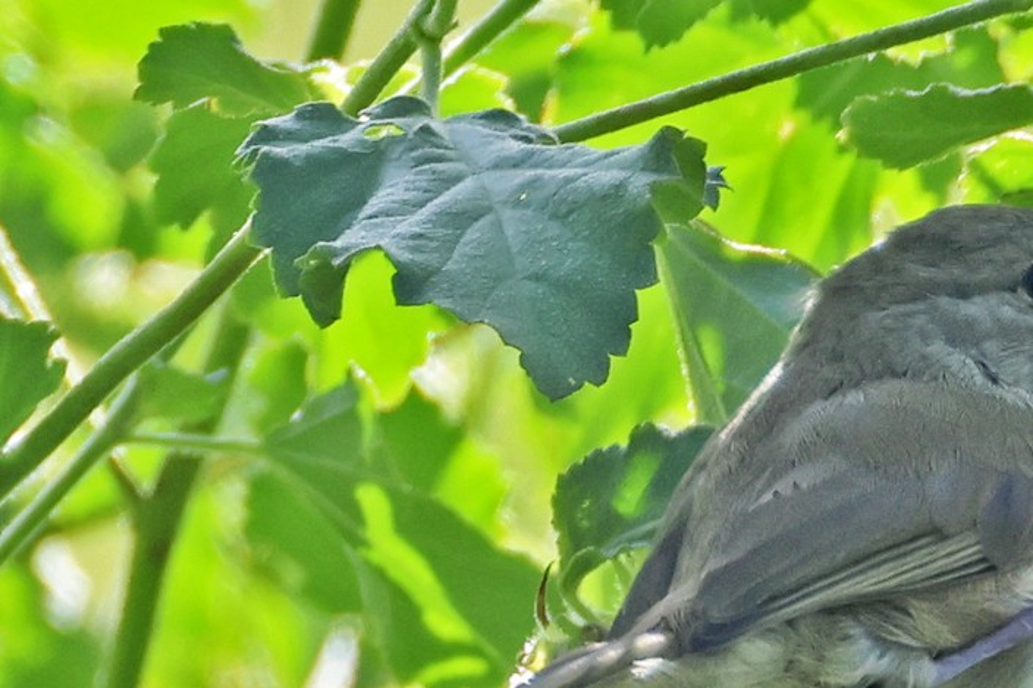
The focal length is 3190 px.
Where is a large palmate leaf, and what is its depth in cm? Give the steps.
Pixel: (476, 222)
Edge pixels: (254, 179), (652, 257)
Size in pixels = sqrt((652 - 254)**2 + (257 - 179)**2) = 406 px
Real size ~ 4.9 cm
Distance = focal length * real size / size in pixels = 3190 * 4.9 / 406 = 38.5 cm
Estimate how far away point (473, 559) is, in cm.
50.6
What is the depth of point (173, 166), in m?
0.47
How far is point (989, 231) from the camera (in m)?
0.58
